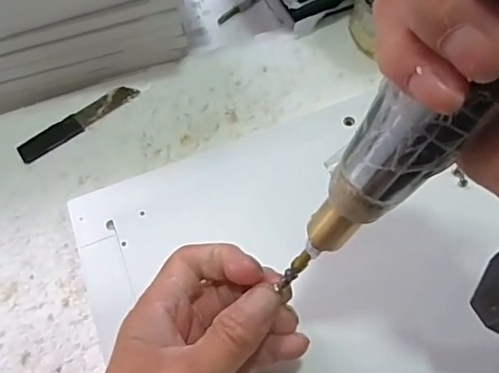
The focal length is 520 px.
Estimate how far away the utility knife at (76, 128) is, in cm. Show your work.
Edges: (20, 157), (136, 89)
Real size parallel to the image plane ≈ 10.9 cm
Size in the image = √((136 − 20)² + (157 − 89)²) = 134 px
Distance from the camera = focal length × real size ÷ size in the image = 520 × 10.9 ÷ 134 = 42.3 cm
